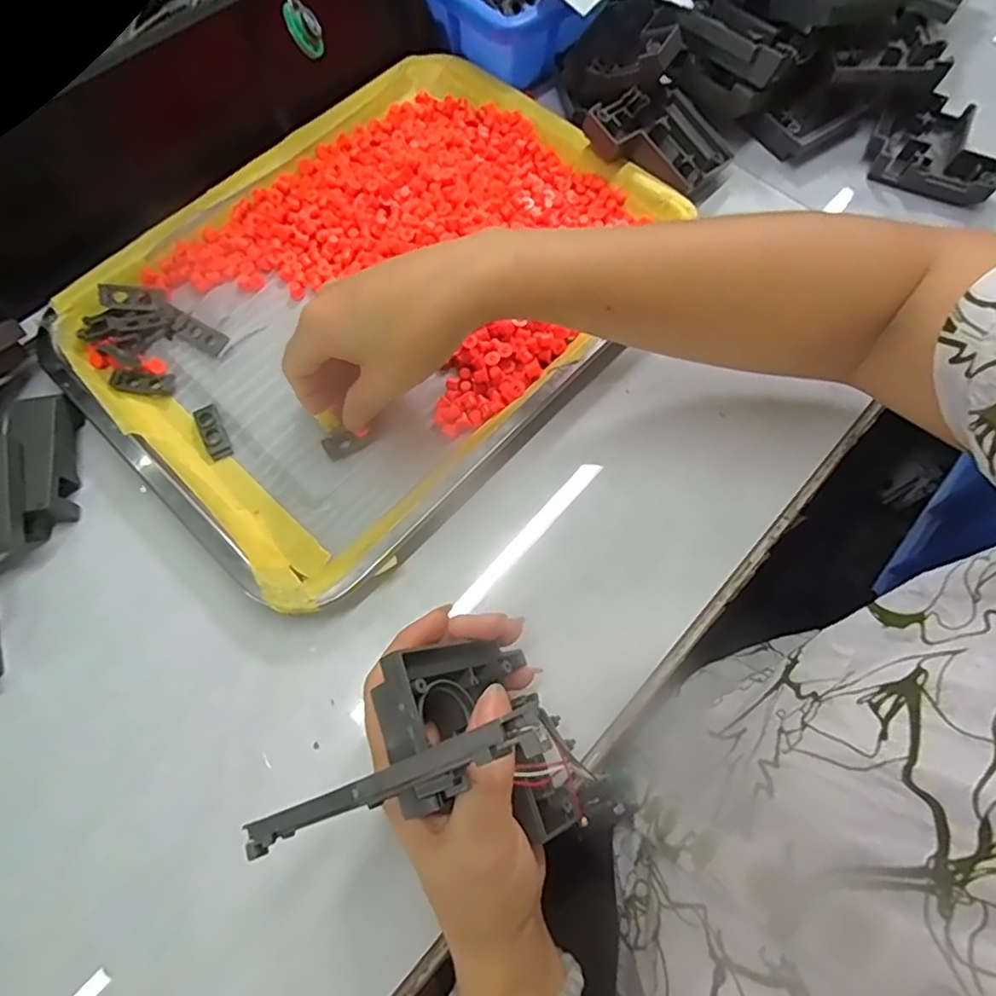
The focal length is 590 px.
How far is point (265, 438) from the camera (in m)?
0.351
